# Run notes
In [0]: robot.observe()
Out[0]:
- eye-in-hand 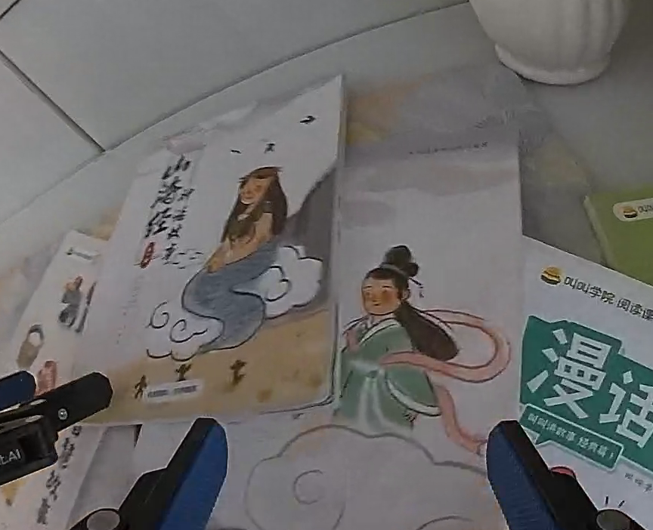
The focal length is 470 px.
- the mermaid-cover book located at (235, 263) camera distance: 24 cm
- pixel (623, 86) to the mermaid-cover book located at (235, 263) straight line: 25 cm
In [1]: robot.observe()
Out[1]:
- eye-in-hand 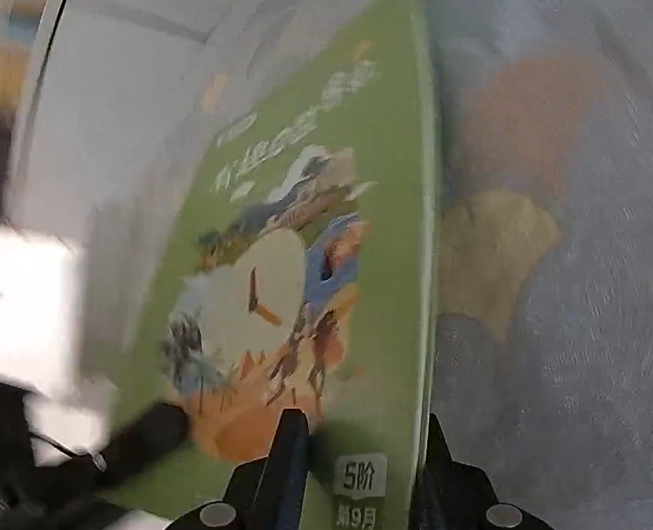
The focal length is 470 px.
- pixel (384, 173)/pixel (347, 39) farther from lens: pixel (347, 39)
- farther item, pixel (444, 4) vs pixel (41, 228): pixel (41, 228)
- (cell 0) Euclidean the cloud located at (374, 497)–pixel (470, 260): 10 cm
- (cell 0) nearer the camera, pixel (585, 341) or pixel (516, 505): pixel (516, 505)
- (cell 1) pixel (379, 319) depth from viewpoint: 12 cm
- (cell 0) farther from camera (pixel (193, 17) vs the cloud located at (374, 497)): pixel (193, 17)
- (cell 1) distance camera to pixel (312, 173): 17 cm
